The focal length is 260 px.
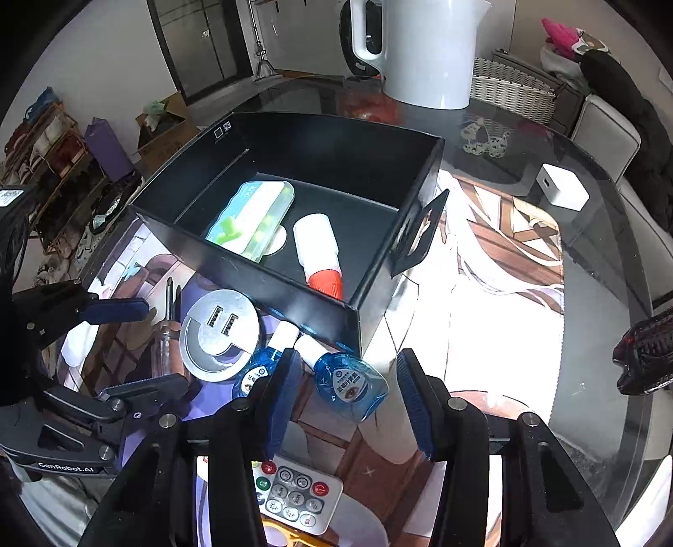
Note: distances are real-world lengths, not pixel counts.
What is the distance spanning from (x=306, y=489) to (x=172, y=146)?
5.208ft

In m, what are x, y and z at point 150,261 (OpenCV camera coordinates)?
(-0.190, -0.029, 0.193)

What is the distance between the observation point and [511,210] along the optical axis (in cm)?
19.1

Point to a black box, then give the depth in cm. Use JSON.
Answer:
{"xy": [320, 139], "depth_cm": 16.5}

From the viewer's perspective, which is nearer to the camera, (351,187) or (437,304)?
(437,304)

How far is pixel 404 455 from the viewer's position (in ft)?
0.387

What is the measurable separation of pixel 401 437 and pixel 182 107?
1.758 meters

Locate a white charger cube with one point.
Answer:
[562,192]

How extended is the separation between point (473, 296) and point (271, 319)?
0.437ft

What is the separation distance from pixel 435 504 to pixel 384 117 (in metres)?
0.396

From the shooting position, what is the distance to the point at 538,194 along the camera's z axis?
20.6 centimetres

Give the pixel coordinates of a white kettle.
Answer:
(421, 46)

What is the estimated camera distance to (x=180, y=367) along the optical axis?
0.421 feet

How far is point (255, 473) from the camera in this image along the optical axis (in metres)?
0.111

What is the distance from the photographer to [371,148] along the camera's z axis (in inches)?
6.09

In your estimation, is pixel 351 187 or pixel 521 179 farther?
pixel 521 179

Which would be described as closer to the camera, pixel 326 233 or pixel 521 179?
pixel 326 233

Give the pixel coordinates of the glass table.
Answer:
(597, 337)

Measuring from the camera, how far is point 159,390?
104mm

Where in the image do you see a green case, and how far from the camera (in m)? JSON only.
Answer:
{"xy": [253, 215], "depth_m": 0.172}

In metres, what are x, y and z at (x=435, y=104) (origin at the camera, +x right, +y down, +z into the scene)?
(0.129, -0.277, 0.293)

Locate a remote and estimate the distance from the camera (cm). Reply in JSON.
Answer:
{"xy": [295, 492], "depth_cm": 10.5}

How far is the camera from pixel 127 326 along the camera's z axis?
0.163 m
